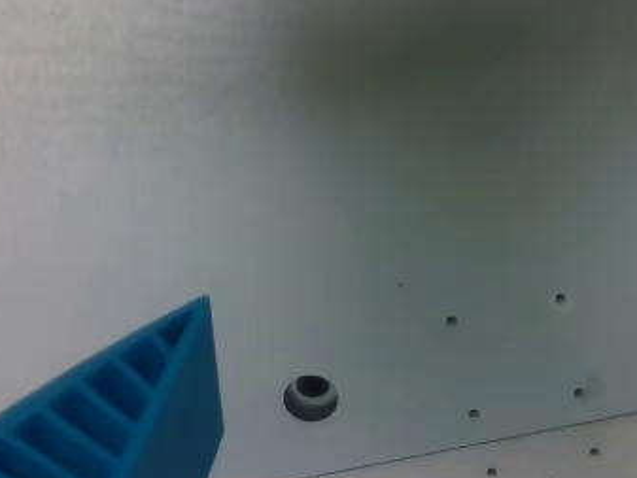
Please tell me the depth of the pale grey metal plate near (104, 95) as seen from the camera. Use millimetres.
351 mm
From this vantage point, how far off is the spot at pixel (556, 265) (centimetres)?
36.3 cm
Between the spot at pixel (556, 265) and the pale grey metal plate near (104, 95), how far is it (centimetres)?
14.9 cm
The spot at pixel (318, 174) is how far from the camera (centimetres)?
35.6 cm
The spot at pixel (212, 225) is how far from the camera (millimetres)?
366 mm
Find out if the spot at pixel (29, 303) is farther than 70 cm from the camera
no
